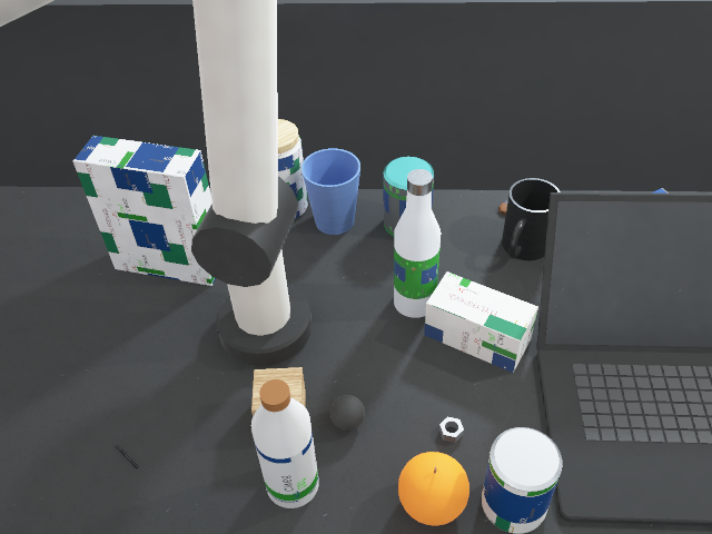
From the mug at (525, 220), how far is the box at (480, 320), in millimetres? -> approximately 186 mm
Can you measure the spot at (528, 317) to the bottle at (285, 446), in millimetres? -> approximately 368 mm
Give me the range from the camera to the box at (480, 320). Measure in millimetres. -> approximately 958 mm
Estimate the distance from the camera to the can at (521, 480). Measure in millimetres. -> approximately 765 mm
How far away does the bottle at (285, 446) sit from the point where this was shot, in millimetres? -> approximately 769 mm
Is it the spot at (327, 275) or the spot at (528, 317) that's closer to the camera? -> the spot at (528, 317)
